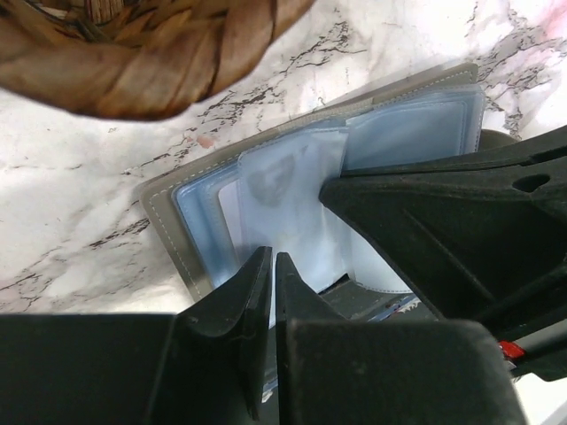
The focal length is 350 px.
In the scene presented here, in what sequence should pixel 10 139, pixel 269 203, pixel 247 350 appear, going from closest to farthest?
pixel 247 350 → pixel 10 139 → pixel 269 203

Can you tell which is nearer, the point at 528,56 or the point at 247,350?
the point at 247,350

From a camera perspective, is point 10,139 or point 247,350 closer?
point 247,350

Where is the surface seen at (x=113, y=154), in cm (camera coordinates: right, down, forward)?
(-5.6, -2.0, 11.3)

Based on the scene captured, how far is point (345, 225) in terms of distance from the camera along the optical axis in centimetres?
17.3

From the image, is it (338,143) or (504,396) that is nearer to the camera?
(504,396)

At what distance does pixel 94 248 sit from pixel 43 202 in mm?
24

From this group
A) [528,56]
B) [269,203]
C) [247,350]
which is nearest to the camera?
[247,350]

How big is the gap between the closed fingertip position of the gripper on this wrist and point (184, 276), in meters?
0.04

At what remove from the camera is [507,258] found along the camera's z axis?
0.12 m

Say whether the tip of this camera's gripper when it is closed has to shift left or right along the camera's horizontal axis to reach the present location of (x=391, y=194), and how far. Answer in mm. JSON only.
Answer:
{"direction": "right", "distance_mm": 49}

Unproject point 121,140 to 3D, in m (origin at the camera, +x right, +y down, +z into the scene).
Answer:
(-0.053, -0.025, 0.112)

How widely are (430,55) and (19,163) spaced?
0.552 feet

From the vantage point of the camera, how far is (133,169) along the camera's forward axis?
0.12m

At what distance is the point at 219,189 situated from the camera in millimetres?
138

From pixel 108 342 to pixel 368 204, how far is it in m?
0.13

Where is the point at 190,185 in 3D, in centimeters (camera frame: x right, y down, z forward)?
(-3.6, -1.2, 13.1)

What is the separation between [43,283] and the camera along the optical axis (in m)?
0.12

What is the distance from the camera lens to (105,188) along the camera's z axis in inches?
4.62

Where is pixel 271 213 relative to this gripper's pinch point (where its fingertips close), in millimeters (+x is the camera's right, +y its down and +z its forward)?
(0, -20, 0)

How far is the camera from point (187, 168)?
0.13 m

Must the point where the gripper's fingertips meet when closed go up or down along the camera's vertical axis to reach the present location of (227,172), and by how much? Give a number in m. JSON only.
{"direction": "up", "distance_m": 0.036}

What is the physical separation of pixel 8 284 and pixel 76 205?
3.6cm

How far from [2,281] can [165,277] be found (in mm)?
55

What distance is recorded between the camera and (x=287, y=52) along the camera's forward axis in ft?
0.41

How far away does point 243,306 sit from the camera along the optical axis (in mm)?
85

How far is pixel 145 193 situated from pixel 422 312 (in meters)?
0.26
